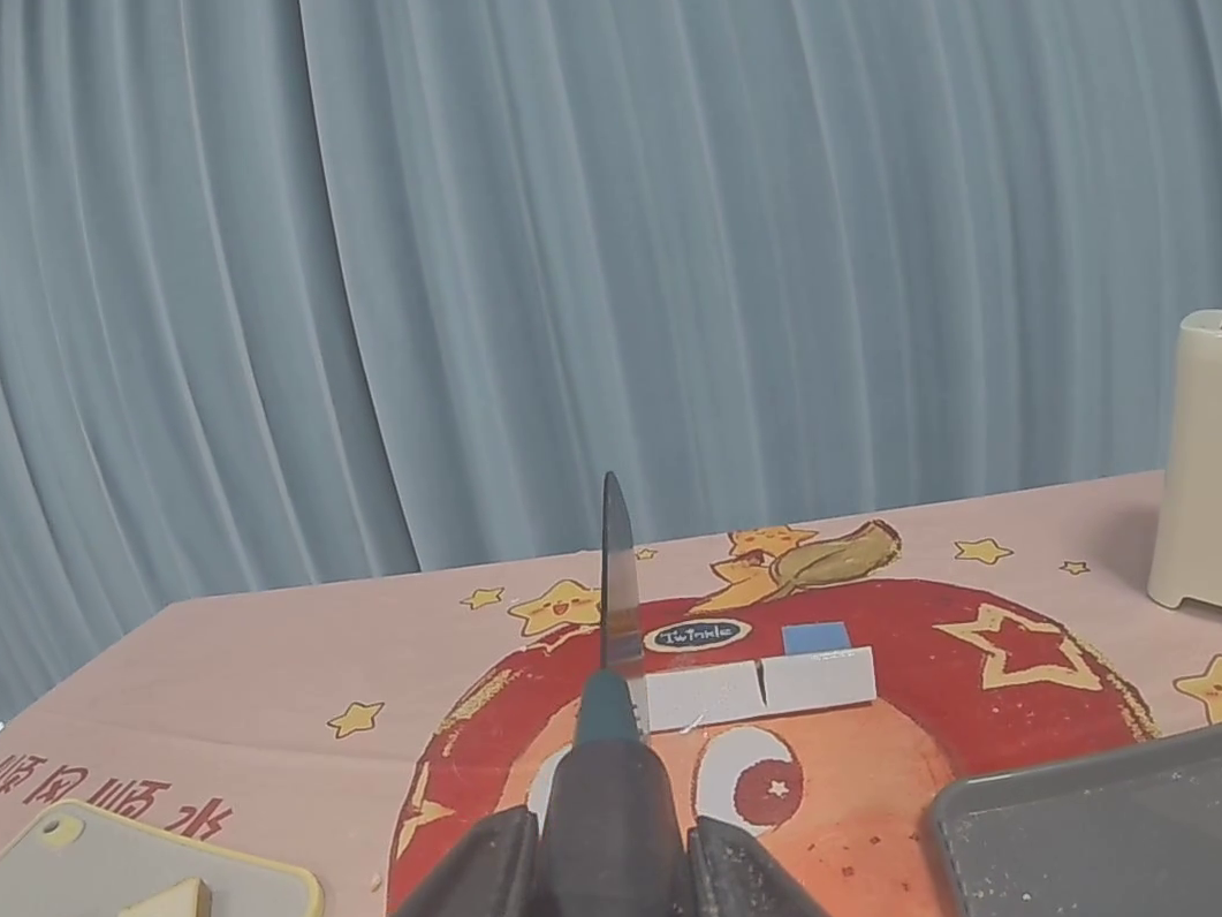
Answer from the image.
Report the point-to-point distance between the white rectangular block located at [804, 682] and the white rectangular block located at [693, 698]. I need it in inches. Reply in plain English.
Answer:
Just about 2.1 inches.
